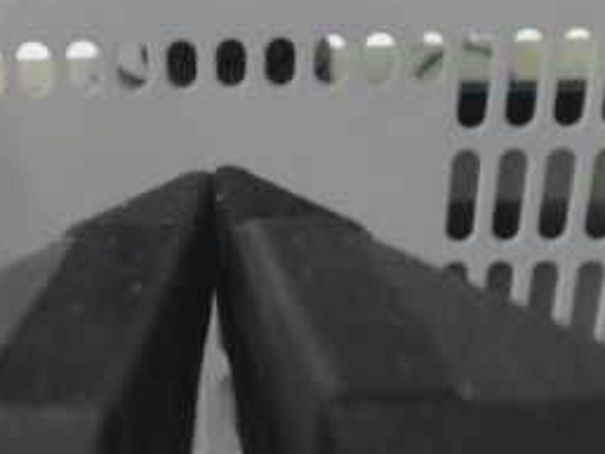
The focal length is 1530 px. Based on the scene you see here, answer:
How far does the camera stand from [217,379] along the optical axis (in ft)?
1.459

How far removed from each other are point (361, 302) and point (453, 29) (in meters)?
0.312

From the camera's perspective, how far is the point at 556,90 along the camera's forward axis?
1.476 ft

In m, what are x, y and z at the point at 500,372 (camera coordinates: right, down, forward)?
(0.012, 0.009, 0.093)

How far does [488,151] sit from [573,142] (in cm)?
2.3

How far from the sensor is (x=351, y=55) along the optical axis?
0.412 metres

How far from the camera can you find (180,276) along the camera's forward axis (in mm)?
118

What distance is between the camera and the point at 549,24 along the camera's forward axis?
0.413m

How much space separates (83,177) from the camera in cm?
42.0

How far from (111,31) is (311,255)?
0.286m

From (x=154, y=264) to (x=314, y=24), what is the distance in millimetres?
295

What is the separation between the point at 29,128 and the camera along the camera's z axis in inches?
16.18

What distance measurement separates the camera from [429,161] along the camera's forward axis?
430 millimetres

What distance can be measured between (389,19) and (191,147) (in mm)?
64

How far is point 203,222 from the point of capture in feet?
0.446

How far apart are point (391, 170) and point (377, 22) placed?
4.5 cm

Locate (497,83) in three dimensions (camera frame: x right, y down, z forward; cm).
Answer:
(5.3, -3.9, 42.1)

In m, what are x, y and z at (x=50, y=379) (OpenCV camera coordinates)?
(-0.015, 0.009, 0.089)
